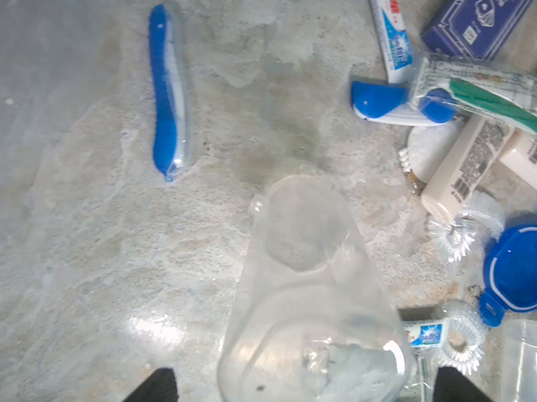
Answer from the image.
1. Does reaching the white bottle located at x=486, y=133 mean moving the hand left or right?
Right
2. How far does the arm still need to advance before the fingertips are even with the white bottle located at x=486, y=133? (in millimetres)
Roughly 188 mm
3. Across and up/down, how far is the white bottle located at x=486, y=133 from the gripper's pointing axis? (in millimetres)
159 mm to the right, then 36 mm up
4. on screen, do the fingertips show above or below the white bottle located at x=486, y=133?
Below
